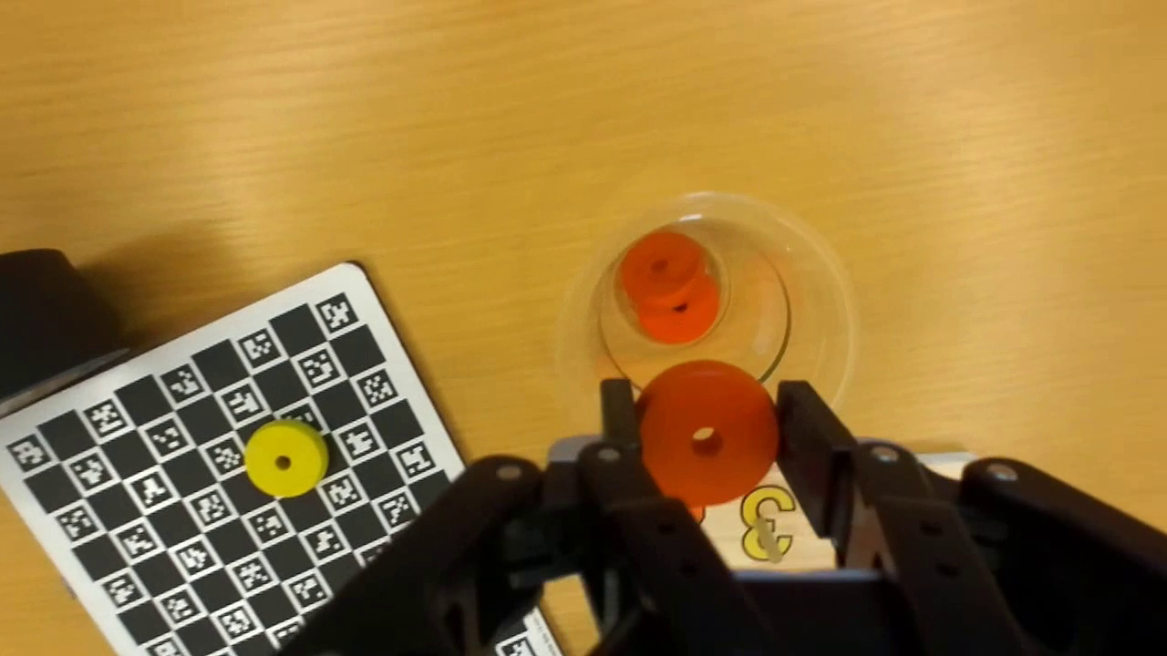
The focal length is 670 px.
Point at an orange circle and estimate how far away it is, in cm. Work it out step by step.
Location: (662, 265)
Endpoints: (619, 271), (704, 271)
Span in the image = 704 − 619 = 85 px
Actual span ≈ 3.7 cm
Depth = focal length × actual span / span in the image = 670 × 3.7 / 85 = 29.2 cm
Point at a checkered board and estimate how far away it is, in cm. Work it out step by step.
Location: (201, 563)
Endpoints: (61, 572), (429, 398)
Span in the image = √((429 − 61)² + (572 − 398)²) = 407 px
Actual span ≈ 20.0 cm
Depth = focal length × actual span / span in the image = 670 × 20.0 / 407 = 32.9 cm
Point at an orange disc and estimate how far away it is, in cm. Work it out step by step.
Location: (703, 404)
Endpoints: (700, 361), (717, 503)
Span in the image = √((717 − 700)² + (503 − 361)²) = 143 px
Actual span ≈ 3.6 cm
Depth = focal length × actual span / span in the image = 670 × 3.6 / 143 = 16.9 cm
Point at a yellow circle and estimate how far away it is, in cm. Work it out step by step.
Location: (285, 454)
Endpoints: (244, 458), (327, 458)
Span in the image = 327 − 244 = 83 px
Actual span ≈ 3.8 cm
Depth = focal length × actual span / span in the image = 670 × 3.8 / 83 = 30.7 cm
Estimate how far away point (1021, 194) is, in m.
0.303
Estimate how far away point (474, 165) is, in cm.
30.2
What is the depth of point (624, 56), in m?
0.290
